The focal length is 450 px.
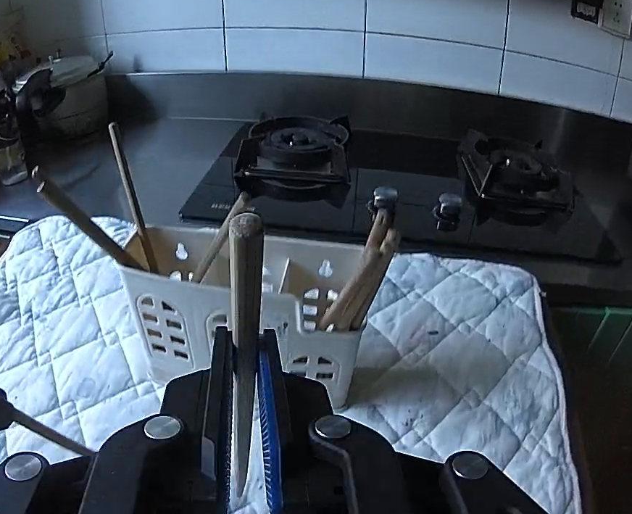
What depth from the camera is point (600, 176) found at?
0.887 metres

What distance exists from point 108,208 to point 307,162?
36.0 cm

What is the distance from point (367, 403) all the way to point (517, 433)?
0.496 feet

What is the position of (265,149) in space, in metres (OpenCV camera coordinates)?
(-0.089, -0.195, 0.792)

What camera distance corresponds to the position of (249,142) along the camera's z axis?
2.576 ft

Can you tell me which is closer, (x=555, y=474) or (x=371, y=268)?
(x=371, y=268)

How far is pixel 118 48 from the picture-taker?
0.977 m

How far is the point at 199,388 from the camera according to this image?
9.5cm

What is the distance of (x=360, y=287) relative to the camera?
25.0 cm

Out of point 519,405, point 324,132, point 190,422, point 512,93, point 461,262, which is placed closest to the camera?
point 190,422

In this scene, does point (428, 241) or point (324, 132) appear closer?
point (428, 241)

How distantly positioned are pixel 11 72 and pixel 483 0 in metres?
1.160

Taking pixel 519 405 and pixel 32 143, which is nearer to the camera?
pixel 519 405

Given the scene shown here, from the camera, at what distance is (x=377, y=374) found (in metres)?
0.426

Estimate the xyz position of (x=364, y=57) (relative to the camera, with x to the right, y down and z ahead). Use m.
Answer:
(0.125, -0.449, 0.947)

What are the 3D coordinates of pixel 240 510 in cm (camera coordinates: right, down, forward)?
(-5.1, 19.9, 30.7)

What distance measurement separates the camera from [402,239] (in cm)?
66.1

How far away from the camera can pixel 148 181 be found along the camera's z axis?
30.47 inches

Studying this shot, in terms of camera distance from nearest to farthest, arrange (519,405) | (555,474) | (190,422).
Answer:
(190,422) < (555,474) < (519,405)

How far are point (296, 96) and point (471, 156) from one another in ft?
1.394

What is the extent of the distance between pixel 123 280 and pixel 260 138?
1.783ft

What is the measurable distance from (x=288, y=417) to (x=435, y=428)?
1.102 feet

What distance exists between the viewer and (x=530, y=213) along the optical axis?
2.415 ft
